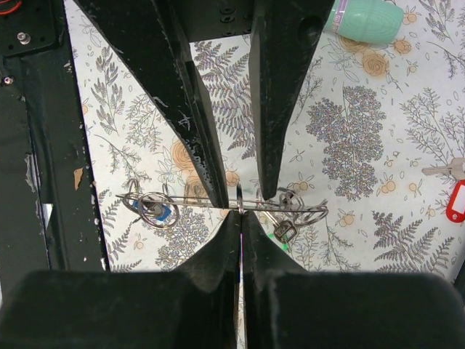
Quick one: left or right to line the gripper up with the red-tagged key at (460,200)? Answer: right
What horizontal direction, left or right, takes the red-tagged key at (460,200) to the blue-tagged key at (160,213) in this picture? Answer: left
Moving 30cm along the pointing direction, do the gripper's fingertips overshoot the blue-tagged key at (160,213)? Yes or no? Answer: Yes
